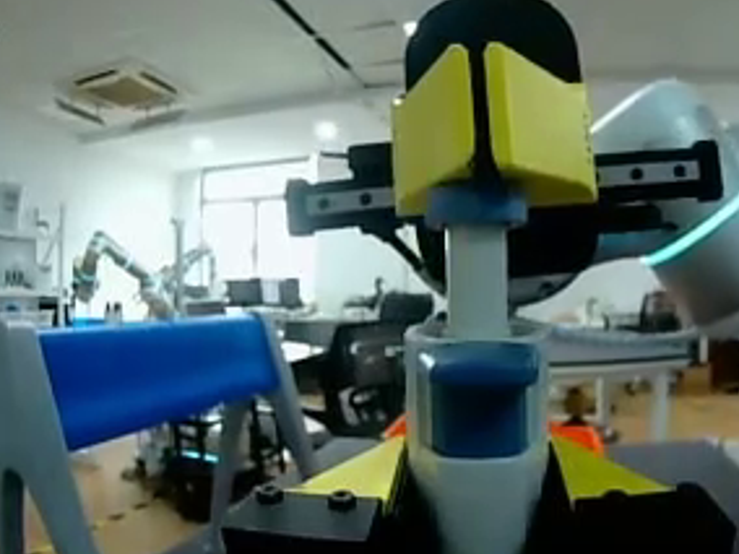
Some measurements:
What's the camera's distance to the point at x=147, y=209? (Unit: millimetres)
5913 mm.
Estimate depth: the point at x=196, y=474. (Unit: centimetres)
252.4 cm.
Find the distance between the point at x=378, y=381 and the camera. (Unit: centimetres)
225.1 cm.
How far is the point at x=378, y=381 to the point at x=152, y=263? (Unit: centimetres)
447.1 cm.
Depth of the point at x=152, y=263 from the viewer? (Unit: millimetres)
5919 mm.
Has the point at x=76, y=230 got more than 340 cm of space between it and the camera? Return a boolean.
True
